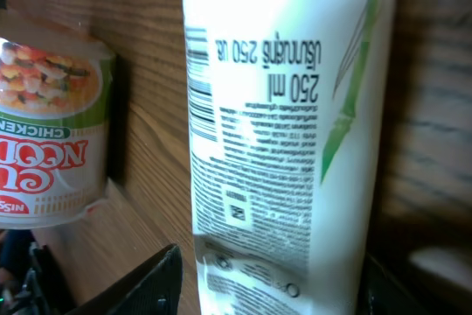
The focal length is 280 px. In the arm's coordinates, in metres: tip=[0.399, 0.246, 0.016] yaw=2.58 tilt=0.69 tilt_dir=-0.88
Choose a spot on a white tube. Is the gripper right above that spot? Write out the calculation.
White tube: pixel (288, 56)
Where the gripper would land: (266, 260)
Error right in the picture ≈ 0.016 m
Error up in the picture ≈ 0.062 m
Picture right, in the arm's axes = (cos(yaw), sin(yaw)) = (cos(2.58), sin(2.58)) = (-0.846, 0.533)
Picture up, in the arm's axes = (-sin(yaw), cos(yaw)) = (-0.533, -0.846)
Move = error right × picture right + error up × picture up = 0.016 × (-0.846, 0.533) + 0.062 × (-0.533, -0.846) = (-0.047, -0.044) m
Target = tip + move = (0.399, 0.246) + (-0.047, -0.044) = (0.352, 0.202) m
Length of the move = √((-0.047)² + (-0.044)²) = 0.064 m
Lined up (within 0.02 m)? 0.064 ≥ 0.02, so no
